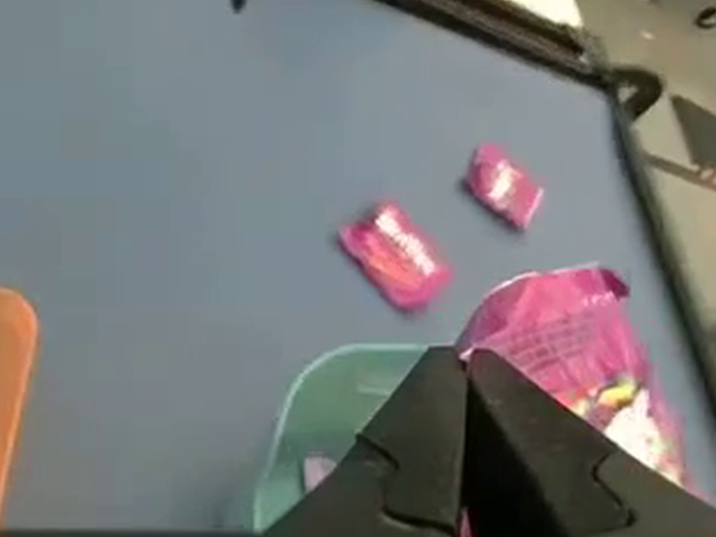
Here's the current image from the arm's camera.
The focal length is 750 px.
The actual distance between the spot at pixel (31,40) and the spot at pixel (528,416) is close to 20.0 inches.
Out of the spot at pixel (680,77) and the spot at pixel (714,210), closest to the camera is the spot at pixel (714,210).
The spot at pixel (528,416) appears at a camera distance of 3.2 inches.
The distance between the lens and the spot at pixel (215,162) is 20.5 inches.
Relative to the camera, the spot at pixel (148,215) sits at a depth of 18.6 inches.
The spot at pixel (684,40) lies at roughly 132.3 inches from the camera.
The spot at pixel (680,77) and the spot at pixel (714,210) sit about 30.7 inches from each other.
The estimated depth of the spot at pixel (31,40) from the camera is 19.7 inches.
